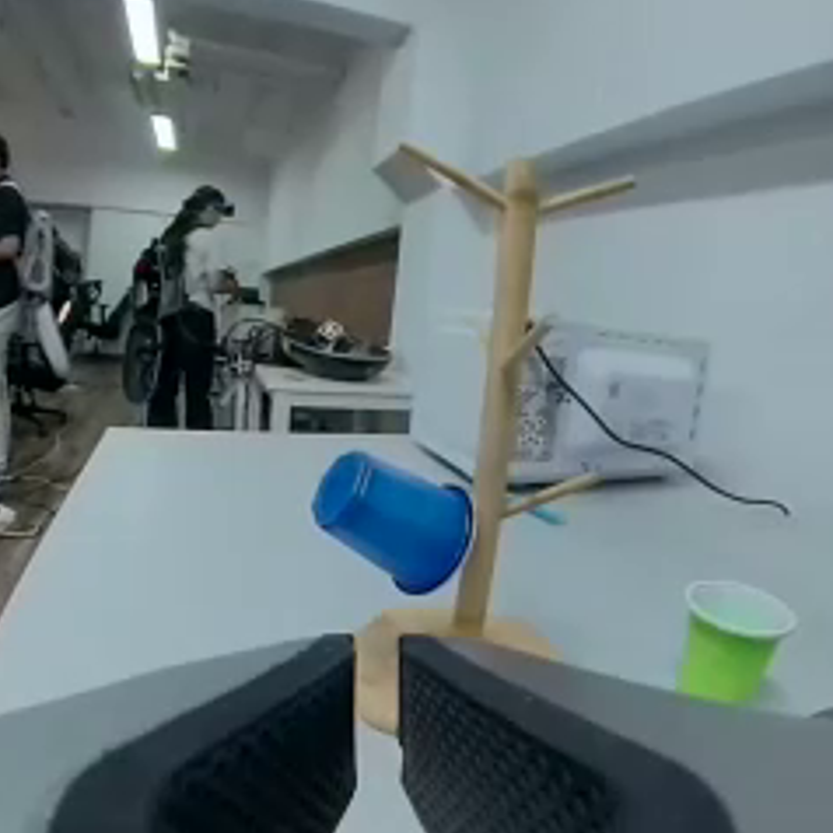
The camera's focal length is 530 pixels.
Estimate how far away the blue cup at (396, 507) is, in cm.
29.7
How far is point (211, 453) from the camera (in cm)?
80.6
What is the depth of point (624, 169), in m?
1.269
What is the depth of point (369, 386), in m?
1.681
